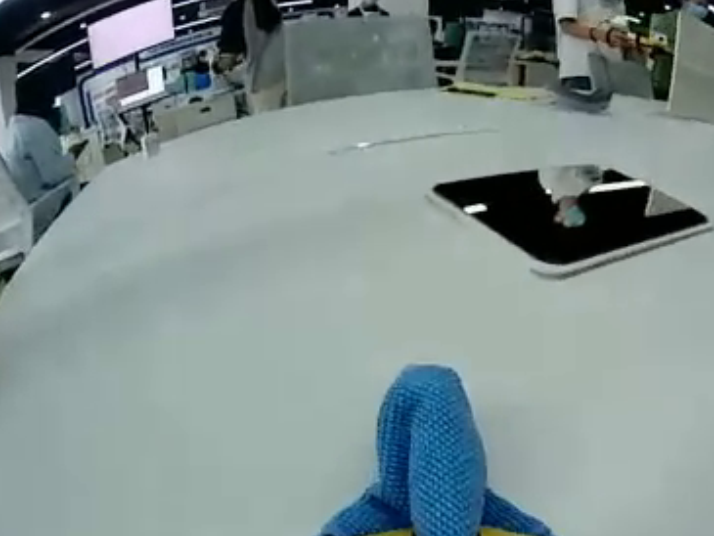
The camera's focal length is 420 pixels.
In the real scene, the point at (x=560, y=533) and the point at (x=443, y=200) are separated by 275 millimeters, point to point.
The distance between the lens and the point at (x=165, y=300) is 277 millimeters.
Of the point at (x=560, y=533) and the point at (x=443, y=200), the one sitting further away is the point at (x=443, y=200).
